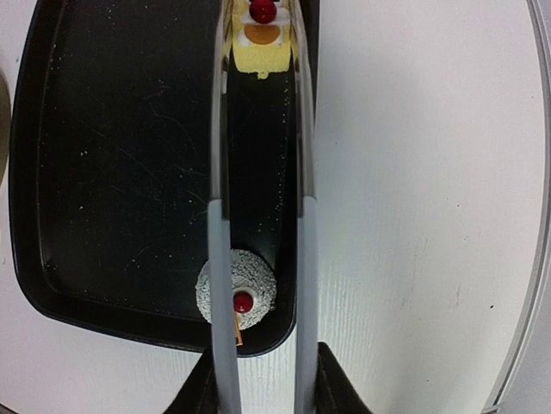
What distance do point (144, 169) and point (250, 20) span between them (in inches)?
4.89

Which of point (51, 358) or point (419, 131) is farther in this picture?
point (51, 358)

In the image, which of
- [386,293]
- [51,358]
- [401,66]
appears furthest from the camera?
[51,358]

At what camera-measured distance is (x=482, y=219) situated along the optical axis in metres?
0.196

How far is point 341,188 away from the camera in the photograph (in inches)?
7.75

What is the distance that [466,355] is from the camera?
0.691 ft

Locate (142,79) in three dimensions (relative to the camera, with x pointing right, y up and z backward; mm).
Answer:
(-94, 94, -191)

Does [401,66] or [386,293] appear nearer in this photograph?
[401,66]

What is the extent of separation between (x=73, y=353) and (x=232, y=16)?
312 mm

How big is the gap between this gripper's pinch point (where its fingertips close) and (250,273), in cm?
8.9

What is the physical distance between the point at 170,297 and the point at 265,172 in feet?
0.384

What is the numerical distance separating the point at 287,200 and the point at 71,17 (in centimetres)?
25.0

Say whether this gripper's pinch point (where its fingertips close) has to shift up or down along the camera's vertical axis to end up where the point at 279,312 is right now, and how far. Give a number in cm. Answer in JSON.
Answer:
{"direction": "down", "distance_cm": 1.9}

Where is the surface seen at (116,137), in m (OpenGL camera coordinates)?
(-0.114, 0.052, -0.196)

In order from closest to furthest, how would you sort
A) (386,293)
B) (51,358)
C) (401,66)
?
1. (401,66)
2. (386,293)
3. (51,358)

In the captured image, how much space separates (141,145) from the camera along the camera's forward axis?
0.197m

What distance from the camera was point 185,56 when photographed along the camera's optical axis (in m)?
0.188

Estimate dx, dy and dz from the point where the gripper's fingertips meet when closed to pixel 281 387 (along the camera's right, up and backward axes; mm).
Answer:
(10, -99, -124)

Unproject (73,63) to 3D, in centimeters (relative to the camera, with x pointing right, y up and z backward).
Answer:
(-16.4, 12.0, -19.0)

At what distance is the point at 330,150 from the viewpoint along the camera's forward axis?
194 mm

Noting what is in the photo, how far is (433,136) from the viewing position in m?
0.190

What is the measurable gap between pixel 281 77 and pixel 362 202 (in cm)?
10.2

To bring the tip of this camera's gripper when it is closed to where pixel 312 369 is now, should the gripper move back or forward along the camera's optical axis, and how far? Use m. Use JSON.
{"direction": "back", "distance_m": 0.021}

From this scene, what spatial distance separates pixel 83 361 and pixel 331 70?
33.4 centimetres

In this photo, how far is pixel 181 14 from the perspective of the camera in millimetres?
184

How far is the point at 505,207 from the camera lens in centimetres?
19.4
